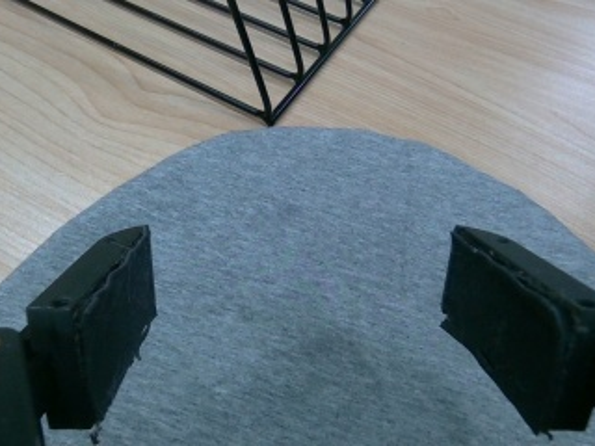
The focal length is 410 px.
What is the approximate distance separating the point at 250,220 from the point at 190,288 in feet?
0.118

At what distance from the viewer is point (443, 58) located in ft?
0.787

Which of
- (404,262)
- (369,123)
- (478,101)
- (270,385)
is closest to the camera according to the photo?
(270,385)

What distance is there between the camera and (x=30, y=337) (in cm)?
6.0

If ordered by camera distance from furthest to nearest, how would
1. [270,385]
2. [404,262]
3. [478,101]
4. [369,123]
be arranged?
[478,101], [369,123], [404,262], [270,385]

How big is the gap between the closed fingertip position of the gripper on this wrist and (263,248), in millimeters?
44

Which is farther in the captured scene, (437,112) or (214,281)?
(437,112)

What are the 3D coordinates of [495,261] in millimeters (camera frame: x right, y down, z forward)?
(39, 8, 83)

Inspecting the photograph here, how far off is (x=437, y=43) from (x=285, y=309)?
194 millimetres

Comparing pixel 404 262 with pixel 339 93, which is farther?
pixel 339 93

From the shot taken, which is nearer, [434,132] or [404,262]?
[404,262]

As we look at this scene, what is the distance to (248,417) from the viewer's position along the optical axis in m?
0.122

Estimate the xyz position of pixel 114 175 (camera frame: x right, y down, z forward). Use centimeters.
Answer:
(-7.8, -2.0, 16.6)

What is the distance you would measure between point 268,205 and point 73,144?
9.2 centimetres

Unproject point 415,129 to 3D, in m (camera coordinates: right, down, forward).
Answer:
(0.058, -0.047, 0.206)

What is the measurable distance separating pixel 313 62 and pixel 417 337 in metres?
0.153

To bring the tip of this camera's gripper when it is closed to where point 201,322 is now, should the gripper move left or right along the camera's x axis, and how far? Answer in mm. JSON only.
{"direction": "left", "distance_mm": 32}

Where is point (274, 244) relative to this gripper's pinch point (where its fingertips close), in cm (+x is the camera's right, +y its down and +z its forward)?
(-0.9, 0.2, 4.3)

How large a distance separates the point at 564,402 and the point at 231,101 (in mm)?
172

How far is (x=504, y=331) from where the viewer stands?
80mm

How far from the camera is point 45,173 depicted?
161 millimetres

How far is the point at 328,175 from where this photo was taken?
176 millimetres

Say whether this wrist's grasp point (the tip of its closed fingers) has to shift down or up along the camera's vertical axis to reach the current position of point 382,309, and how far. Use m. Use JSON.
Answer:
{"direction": "down", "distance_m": 0.025}

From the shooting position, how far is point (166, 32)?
0.719ft

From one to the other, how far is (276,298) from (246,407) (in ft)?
0.124

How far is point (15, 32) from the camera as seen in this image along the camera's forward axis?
20.3cm

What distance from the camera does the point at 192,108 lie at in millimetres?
192
